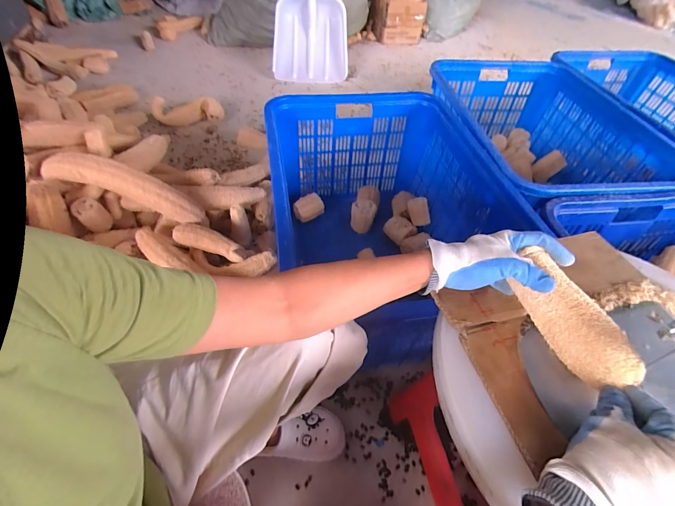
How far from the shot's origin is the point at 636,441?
27.6 centimetres

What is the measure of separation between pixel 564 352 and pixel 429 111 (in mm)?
954

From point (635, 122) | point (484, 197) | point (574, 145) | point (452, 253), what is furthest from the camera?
point (574, 145)

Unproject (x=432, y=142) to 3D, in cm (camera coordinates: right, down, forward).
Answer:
(32.9, -38.3, 117.1)

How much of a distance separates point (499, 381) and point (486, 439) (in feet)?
0.211

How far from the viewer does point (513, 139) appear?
4.979 ft

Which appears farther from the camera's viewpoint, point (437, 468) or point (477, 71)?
point (477, 71)

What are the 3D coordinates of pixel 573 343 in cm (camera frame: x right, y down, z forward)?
(25.3, 9.8, 36.3)

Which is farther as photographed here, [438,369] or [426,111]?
[426,111]

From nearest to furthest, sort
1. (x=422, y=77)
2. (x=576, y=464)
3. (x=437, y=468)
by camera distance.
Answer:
(x=576, y=464) → (x=437, y=468) → (x=422, y=77)

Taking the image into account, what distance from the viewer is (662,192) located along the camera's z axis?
2.789 ft

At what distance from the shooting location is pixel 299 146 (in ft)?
3.997

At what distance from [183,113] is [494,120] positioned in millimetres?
1507

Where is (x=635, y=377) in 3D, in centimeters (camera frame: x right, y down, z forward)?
(29.9, 12.5, 34.0)

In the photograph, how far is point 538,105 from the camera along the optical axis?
147.8 centimetres

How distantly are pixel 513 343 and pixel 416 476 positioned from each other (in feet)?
1.673

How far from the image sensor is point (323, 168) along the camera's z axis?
1327 millimetres

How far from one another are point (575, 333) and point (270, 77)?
2104 millimetres

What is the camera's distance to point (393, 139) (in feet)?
4.045

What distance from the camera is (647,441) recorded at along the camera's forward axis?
0.275 meters

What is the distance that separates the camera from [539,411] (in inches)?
14.42

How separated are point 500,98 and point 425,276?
4.627 ft

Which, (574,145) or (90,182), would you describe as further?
(574,145)
